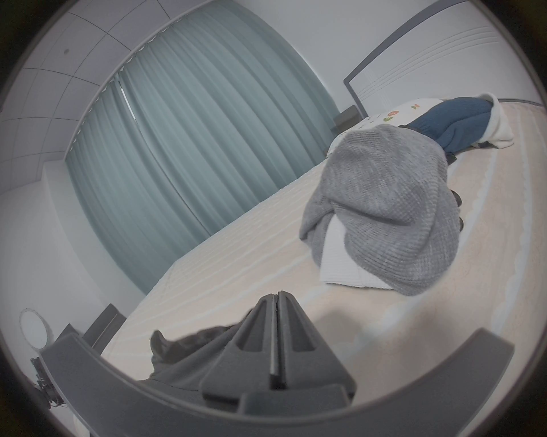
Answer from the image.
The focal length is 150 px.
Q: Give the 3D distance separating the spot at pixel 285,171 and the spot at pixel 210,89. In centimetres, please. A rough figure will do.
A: Approximately 104 centimetres.
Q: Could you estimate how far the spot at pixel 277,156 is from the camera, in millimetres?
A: The spot at pixel 277,156 sits about 1222 millimetres away.
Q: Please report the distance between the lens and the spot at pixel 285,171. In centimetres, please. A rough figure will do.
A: 126 centimetres.
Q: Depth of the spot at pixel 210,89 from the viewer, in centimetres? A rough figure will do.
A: About 100 centimetres.
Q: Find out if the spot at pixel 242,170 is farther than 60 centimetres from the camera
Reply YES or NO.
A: YES
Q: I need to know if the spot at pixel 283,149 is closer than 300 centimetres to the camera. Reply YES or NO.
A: YES
